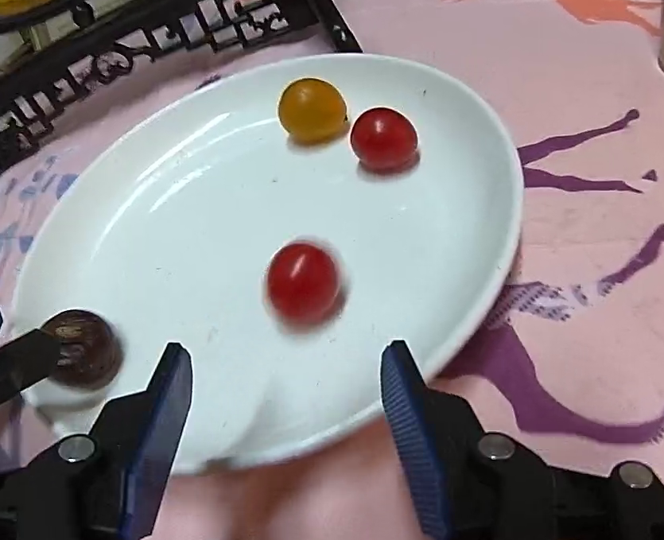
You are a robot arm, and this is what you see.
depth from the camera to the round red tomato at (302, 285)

7.1 in from the camera.

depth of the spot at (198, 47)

14.6 in from the camera.

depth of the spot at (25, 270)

9.2 in from the camera.

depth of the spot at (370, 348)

7.2 in from the camera.

